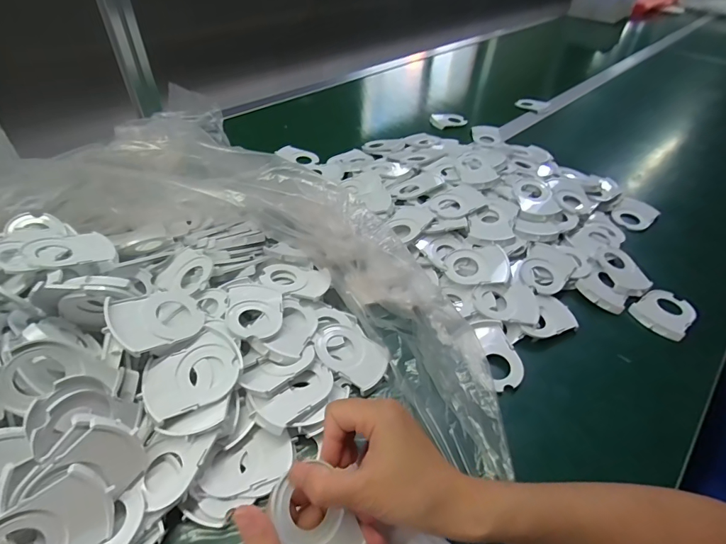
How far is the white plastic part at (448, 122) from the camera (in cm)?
89.0
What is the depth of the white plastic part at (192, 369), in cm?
34.5
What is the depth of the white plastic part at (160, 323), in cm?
35.8
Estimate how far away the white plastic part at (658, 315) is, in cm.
49.2
